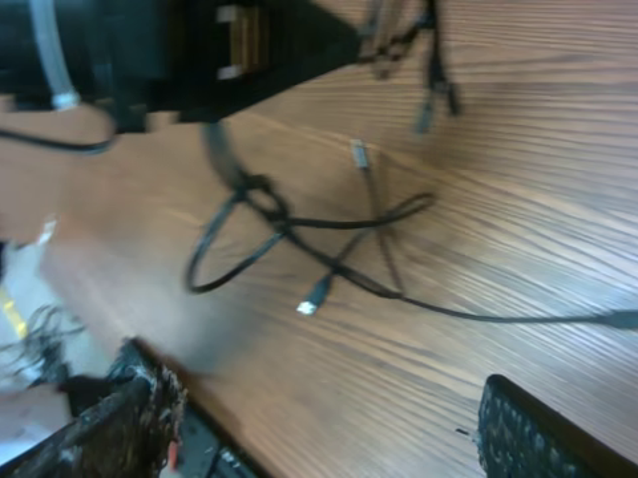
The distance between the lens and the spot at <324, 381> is 44.3 centimetres.
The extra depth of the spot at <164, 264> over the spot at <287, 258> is 14.2 centimetres.
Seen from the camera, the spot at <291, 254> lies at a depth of 50.0 centimetres.
